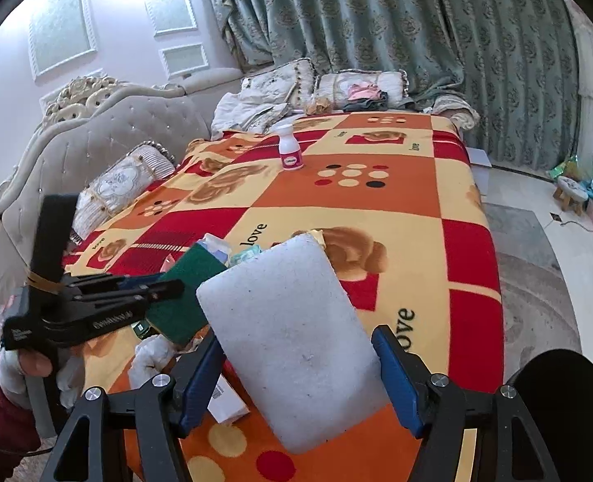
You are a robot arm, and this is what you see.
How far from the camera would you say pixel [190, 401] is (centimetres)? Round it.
Its depth is about 6 centimetres.
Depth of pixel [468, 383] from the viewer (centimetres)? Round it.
The depth is 15 centimetres.
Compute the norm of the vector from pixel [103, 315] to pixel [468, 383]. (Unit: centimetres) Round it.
Approximately 28 centimetres.
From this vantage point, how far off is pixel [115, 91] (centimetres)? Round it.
Estimated at 103 centimetres.
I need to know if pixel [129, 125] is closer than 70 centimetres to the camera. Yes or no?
No
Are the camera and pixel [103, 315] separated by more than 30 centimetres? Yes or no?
No
